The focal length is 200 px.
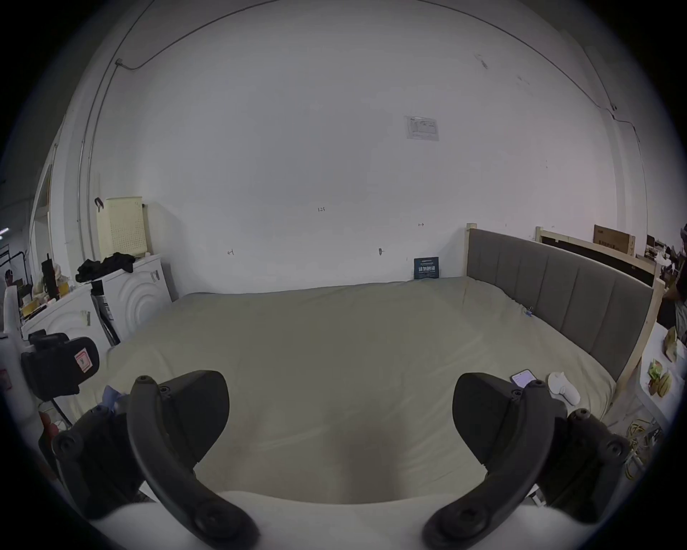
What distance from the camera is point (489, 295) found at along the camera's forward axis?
800 millimetres

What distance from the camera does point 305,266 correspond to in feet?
4.086

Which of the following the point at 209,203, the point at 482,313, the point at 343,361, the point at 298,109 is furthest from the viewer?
the point at 209,203

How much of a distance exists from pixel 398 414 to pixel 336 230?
1.010 metres

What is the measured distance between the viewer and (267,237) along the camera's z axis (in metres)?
1.191

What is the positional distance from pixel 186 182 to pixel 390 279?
5.201ft

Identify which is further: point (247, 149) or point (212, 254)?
point (212, 254)

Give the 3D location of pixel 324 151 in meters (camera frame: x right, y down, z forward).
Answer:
(-0.111, -0.728, 1.053)

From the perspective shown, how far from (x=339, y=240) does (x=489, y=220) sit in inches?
42.35

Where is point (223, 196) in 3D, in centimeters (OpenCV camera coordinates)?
(-77.4, -50.9, 110.6)

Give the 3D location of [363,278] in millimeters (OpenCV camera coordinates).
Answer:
(127, 18, 1276)

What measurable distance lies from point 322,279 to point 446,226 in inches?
34.23

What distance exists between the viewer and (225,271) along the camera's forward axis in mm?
1247

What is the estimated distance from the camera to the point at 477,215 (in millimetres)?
1162

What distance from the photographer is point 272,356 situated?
60.6cm

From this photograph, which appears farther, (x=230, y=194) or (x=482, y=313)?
(x=230, y=194)

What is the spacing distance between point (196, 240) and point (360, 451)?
4.951 feet

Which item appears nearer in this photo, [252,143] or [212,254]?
[252,143]

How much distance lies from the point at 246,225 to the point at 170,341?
81.0cm

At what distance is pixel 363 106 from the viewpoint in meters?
0.964

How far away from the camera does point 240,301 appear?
1.061 m

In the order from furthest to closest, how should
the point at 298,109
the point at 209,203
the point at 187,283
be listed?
the point at 187,283 → the point at 209,203 → the point at 298,109

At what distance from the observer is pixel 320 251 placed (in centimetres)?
122.2
